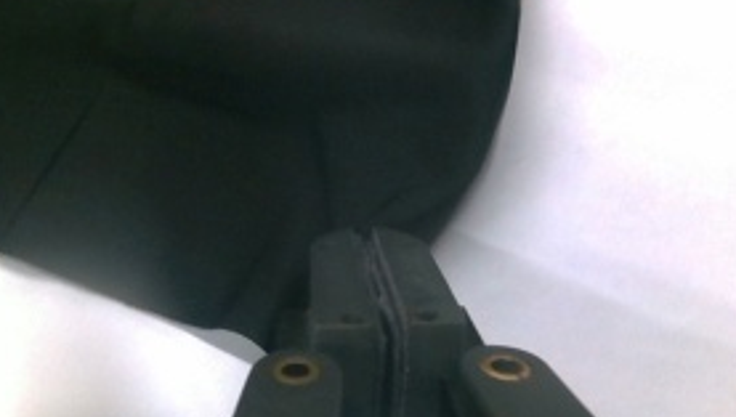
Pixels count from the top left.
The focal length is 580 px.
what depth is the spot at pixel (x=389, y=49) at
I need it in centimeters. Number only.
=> 13.2
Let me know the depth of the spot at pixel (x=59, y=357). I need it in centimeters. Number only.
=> 12.1
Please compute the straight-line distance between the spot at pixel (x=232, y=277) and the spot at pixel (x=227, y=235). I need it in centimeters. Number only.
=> 1.0
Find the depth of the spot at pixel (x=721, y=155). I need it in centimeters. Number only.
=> 13.2
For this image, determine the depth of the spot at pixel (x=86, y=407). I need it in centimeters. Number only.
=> 11.8
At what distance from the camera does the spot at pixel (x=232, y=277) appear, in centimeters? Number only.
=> 11.1
